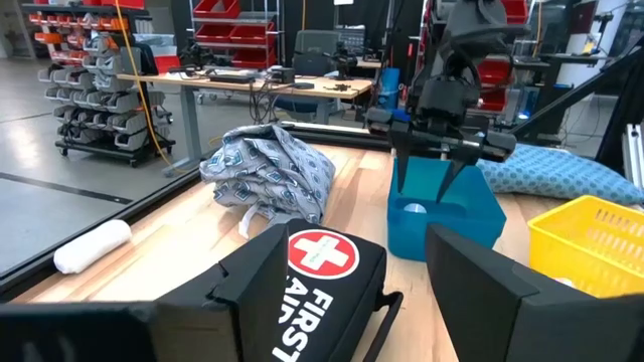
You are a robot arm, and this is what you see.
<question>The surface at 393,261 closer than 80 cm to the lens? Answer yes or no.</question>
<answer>yes</answer>
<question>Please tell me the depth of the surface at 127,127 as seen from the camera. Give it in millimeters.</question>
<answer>I'd say 2602 mm.</answer>
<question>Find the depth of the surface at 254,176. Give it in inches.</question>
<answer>Estimated at 17 in.</answer>
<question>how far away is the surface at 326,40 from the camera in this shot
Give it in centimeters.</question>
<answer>I'd say 294 cm.</answer>
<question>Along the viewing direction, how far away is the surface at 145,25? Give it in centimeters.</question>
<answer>I'd estimate 254 cm.</answer>
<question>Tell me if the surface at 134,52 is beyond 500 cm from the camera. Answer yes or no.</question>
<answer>no</answer>
